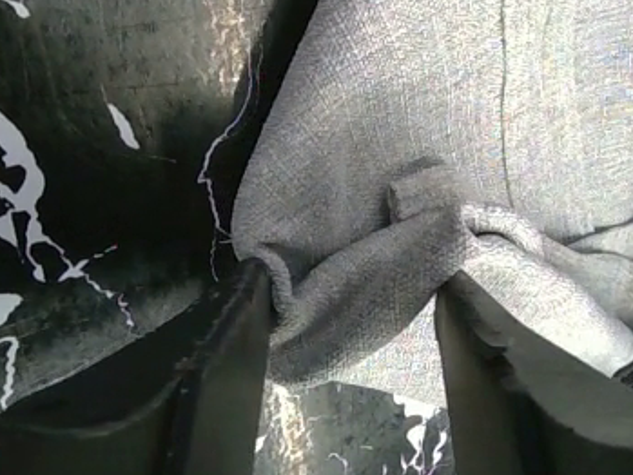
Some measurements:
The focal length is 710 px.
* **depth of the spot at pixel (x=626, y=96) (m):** 0.239
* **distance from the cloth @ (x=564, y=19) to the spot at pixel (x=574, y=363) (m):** 0.141
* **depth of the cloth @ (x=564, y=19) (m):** 0.202
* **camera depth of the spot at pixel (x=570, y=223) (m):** 0.248
